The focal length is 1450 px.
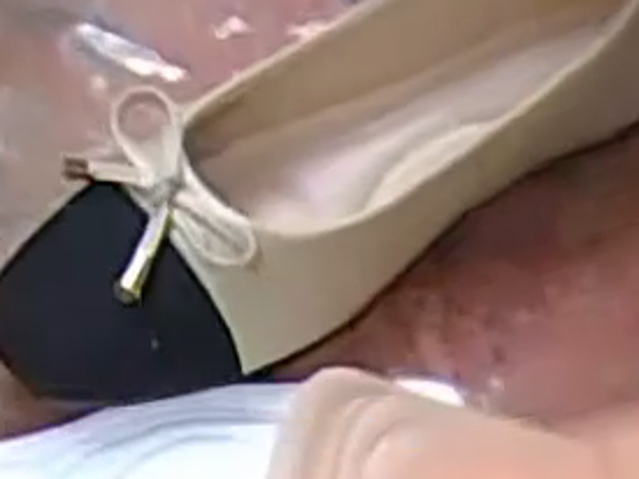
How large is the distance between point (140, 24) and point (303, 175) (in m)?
0.11

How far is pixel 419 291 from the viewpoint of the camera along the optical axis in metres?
0.43

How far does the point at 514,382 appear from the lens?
16.31 inches

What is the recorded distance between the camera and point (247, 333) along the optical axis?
406 millimetres

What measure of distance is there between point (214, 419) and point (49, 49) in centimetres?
18.0

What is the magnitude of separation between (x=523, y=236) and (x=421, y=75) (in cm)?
6.6

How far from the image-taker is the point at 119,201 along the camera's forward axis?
0.41 meters

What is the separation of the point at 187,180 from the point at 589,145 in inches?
5.20

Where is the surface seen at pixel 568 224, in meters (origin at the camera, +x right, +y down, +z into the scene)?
(0.078, -0.005, 0.455)

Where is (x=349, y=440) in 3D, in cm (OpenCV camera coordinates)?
(0.6, 3.8, 27.4)

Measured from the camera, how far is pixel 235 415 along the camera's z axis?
404 millimetres

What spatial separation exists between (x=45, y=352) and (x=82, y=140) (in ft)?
0.31

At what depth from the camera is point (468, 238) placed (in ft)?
1.42

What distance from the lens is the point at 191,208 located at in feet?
1.31

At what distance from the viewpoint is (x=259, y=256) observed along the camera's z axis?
1.275 feet

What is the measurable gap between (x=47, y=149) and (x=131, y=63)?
0.05 metres

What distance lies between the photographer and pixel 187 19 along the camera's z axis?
0.53m

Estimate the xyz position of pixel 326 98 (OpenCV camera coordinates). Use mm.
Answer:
(2, -44, 459)
